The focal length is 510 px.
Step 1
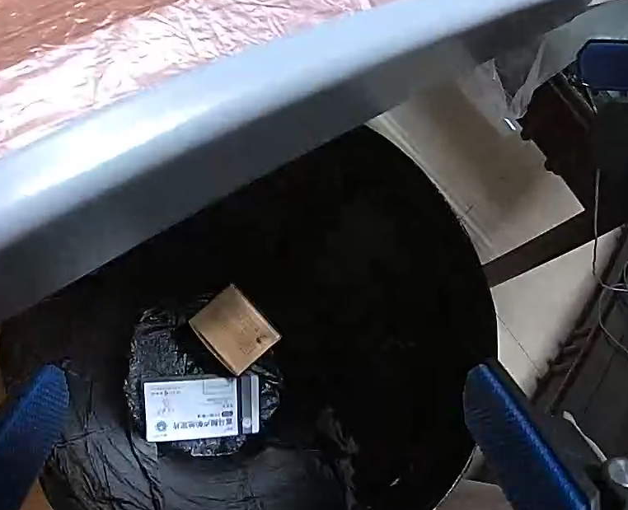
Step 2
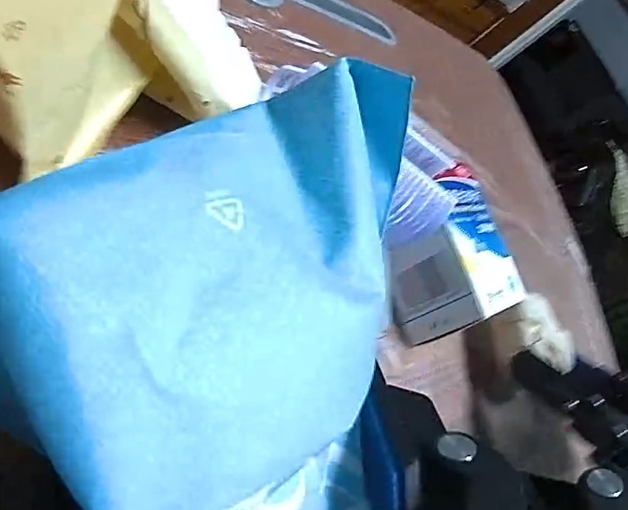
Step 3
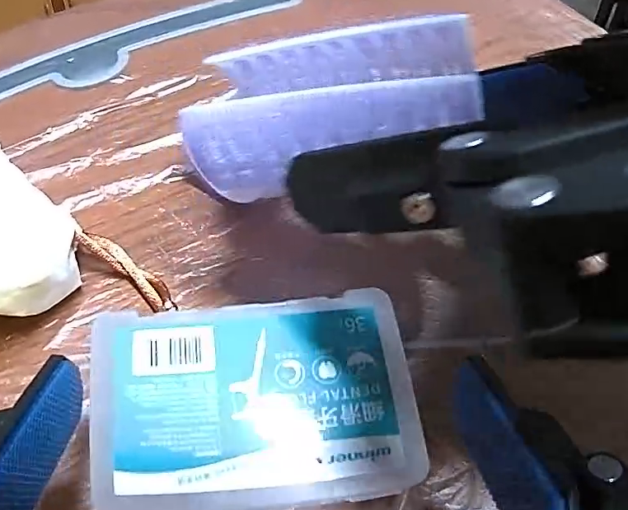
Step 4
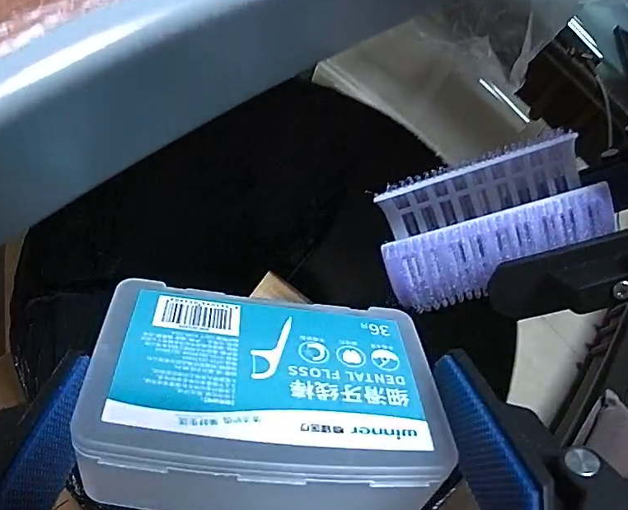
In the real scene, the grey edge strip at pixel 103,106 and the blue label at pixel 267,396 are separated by sixty-four millimetres, point to point.
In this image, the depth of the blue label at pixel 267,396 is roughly ninety-nine millimetres.
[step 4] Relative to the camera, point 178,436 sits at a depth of eighty-four millimetres.
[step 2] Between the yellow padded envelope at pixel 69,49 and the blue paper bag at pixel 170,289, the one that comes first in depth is the blue paper bag.
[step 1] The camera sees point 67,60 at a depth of eighty-eight millimetres.
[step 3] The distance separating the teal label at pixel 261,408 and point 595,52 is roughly one hundred fifteen millimetres.
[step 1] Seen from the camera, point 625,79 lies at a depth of one hundred forty-nine millimetres.
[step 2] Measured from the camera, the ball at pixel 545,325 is two hundred sixty-two millimetres away.
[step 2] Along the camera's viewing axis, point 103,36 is one hundred thirty-three millimetres out.
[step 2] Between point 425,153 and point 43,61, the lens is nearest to point 43,61.
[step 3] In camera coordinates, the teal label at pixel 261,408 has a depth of ninety-nine millimetres.
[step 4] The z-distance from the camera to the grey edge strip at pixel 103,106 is seventy-nine millimetres.
